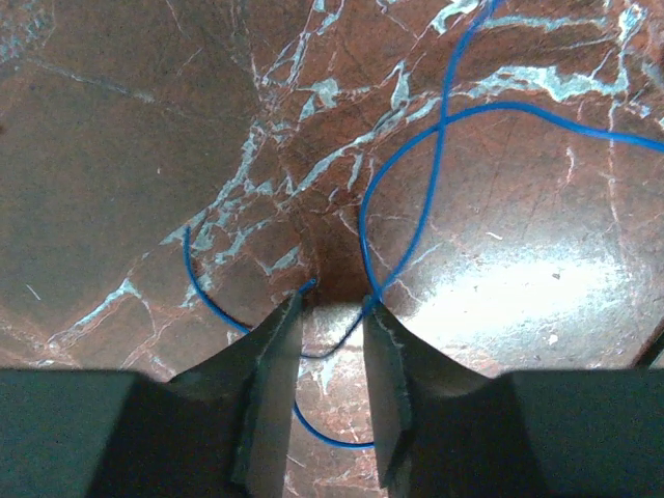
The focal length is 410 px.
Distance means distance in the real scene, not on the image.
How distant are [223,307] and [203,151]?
0.058m

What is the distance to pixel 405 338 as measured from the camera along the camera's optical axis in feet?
0.335

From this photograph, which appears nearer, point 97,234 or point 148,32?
point 148,32

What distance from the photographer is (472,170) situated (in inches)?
5.19

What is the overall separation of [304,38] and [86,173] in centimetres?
8.7

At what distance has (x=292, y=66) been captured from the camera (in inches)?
4.90

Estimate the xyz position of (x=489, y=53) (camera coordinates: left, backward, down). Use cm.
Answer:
(-4.6, -12.0, -5.9)

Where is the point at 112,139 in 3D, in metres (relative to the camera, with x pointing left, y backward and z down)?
(0.074, -0.135, -0.037)

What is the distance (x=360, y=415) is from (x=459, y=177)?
104 millimetres

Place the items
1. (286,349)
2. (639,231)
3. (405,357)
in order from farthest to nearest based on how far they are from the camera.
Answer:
1. (639,231)
2. (286,349)
3. (405,357)

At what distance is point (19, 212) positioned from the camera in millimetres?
146

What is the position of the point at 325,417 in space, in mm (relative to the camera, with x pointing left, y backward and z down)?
(3, -170, 70)

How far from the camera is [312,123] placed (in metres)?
0.130

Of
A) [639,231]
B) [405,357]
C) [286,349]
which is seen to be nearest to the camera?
[405,357]

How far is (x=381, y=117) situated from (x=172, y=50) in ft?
0.223

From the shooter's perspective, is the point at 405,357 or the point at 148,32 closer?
the point at 405,357

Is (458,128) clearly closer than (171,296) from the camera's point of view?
Yes

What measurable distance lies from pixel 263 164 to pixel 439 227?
63 mm

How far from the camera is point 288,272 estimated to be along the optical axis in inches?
5.83

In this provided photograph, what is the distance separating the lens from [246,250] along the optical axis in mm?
146

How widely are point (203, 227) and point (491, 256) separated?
102mm

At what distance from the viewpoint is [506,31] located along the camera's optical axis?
0.386 ft

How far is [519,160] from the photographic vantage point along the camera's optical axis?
0.130m
